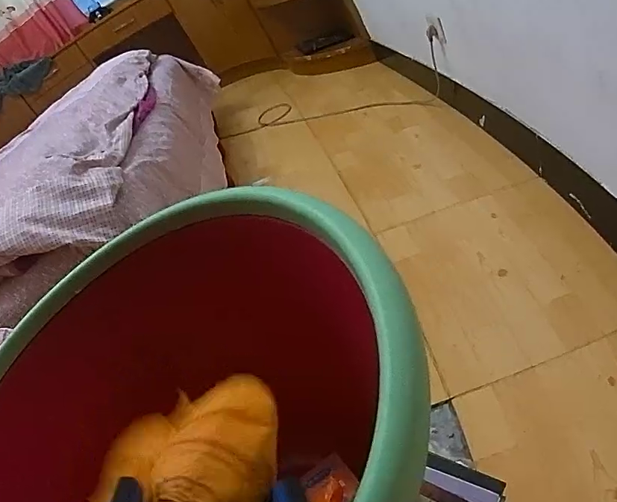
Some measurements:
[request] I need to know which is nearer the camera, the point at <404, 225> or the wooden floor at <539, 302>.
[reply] The wooden floor at <539, 302>.
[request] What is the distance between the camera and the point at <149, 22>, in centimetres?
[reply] 253.7 cm.
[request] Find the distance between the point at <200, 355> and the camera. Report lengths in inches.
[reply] 11.2 in.
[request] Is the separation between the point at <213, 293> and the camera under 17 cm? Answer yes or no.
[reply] No.
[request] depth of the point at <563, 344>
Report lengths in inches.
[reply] 28.8 in.
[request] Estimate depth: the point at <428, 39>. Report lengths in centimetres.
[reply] 145.1 cm.
